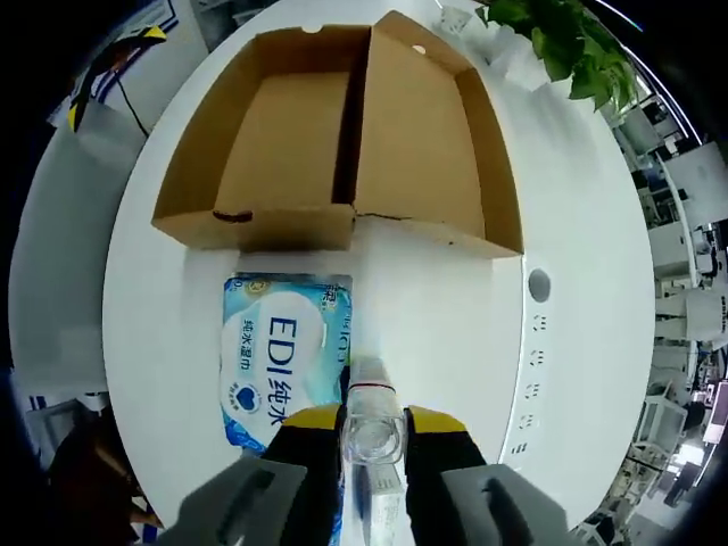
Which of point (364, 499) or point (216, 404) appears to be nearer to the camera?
point (364, 499)

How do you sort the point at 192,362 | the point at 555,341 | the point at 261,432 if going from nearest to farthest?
the point at 261,432
the point at 192,362
the point at 555,341

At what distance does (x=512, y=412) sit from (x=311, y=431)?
0.846 feet

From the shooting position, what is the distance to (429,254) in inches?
8.92

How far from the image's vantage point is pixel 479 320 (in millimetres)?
229

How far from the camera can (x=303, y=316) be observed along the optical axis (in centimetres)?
14.8

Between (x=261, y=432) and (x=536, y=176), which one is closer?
(x=261, y=432)

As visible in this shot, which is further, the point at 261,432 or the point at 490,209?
the point at 490,209

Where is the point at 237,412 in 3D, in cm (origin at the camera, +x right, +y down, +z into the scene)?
(-9.5, 8.1, 13.2)

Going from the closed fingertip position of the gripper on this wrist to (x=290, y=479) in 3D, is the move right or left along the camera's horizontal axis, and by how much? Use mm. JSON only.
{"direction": "left", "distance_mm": 34}

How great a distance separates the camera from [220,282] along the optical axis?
0.200m

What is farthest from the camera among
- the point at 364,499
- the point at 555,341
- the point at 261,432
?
the point at 555,341

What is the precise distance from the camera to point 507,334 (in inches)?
9.15

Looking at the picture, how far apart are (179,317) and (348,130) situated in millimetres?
276

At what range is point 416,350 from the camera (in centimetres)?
21.9

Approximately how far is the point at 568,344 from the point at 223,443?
1.458 feet

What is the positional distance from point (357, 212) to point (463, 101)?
0.273 meters

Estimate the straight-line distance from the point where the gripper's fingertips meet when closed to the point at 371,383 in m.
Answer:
0.014

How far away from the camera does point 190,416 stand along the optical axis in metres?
0.183

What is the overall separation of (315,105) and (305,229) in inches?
7.92

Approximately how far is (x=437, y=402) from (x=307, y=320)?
0.156 m

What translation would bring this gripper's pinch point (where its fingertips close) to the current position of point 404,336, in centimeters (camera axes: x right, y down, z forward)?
(1.6, -1.7, 9.1)

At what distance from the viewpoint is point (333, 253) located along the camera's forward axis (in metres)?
0.215

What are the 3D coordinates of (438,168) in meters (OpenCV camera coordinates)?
(0.066, -0.130, 0.218)

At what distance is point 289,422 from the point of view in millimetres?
84

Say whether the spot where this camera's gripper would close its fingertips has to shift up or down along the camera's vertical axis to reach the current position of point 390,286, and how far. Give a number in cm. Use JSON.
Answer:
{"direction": "up", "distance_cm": 6.3}

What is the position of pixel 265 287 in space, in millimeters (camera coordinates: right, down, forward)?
(-74, -5, 153)
